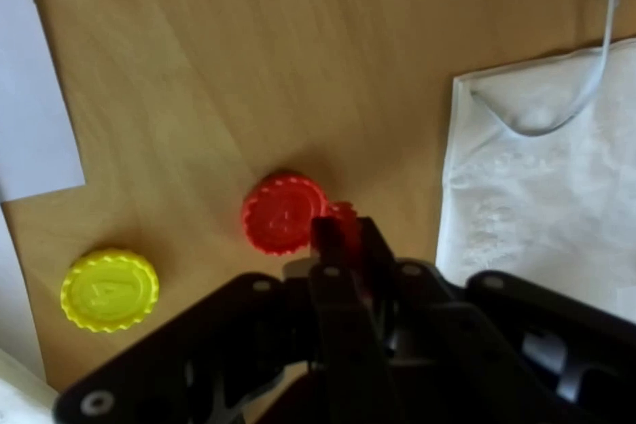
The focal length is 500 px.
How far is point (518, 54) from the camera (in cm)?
17.6
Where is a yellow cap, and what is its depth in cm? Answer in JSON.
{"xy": [110, 289], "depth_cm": 16.6}
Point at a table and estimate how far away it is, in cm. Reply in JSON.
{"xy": [144, 78], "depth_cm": 14.3}
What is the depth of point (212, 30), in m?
0.142
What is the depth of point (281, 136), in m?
0.164
